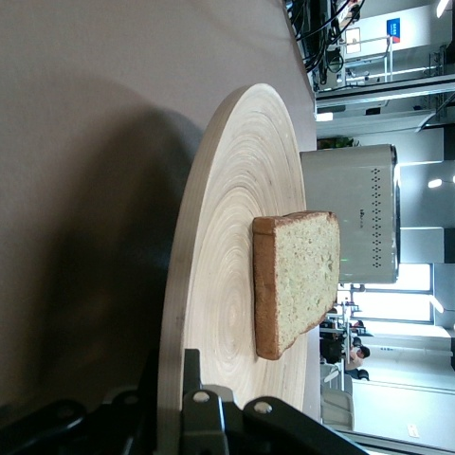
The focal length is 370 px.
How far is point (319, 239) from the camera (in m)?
0.35
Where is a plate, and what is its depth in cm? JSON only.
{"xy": [219, 238], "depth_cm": 22.9}
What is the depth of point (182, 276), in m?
0.12
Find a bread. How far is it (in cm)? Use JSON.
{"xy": [295, 279], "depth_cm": 31.5}
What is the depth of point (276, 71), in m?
0.59
